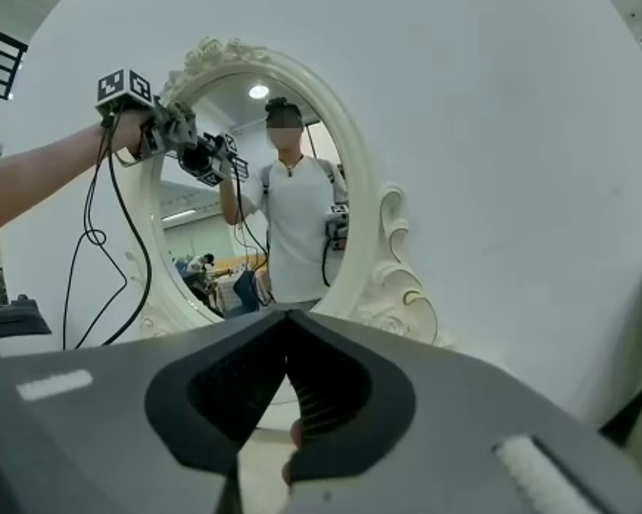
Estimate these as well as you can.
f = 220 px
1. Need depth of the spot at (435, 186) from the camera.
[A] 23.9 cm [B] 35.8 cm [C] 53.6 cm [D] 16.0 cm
[B]
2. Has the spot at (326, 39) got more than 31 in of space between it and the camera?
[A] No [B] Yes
[A]
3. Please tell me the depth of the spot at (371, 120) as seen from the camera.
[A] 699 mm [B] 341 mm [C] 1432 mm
[B]
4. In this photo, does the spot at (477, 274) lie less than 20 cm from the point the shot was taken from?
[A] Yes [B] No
[B]
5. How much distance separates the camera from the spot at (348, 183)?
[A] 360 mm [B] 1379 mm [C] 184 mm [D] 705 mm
[A]
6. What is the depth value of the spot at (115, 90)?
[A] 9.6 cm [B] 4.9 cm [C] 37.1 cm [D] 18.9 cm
[D]
